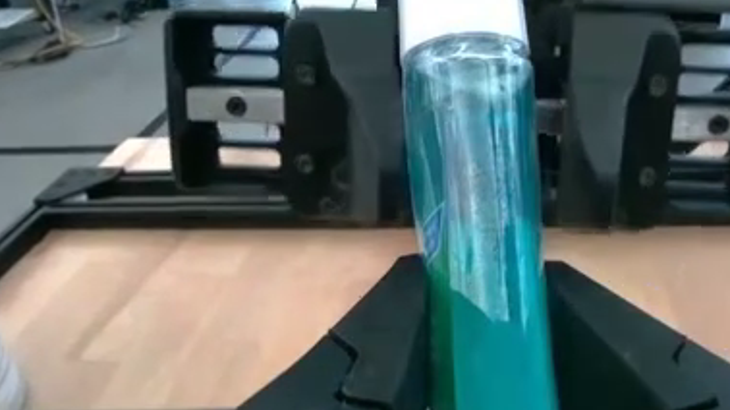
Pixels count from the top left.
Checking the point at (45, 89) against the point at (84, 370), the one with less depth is the point at (84, 370).
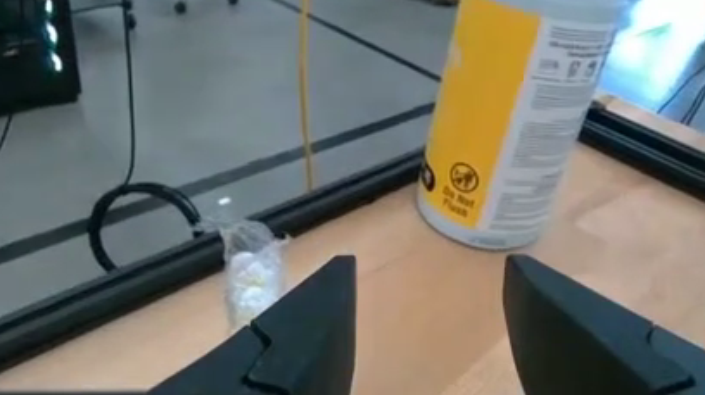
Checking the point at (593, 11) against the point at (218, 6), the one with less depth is the point at (593, 11).
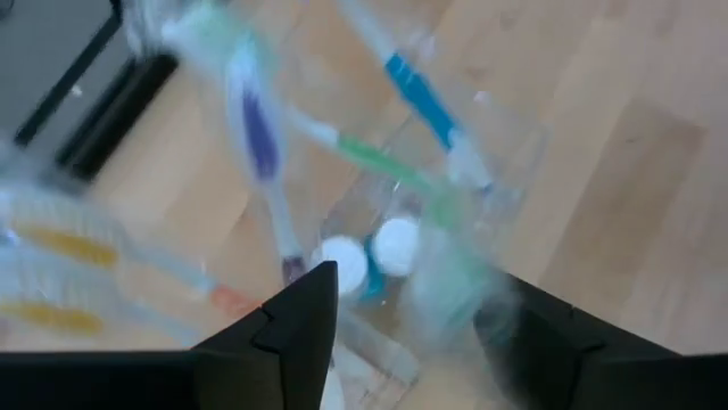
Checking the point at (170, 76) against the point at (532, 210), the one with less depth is the point at (532, 210).
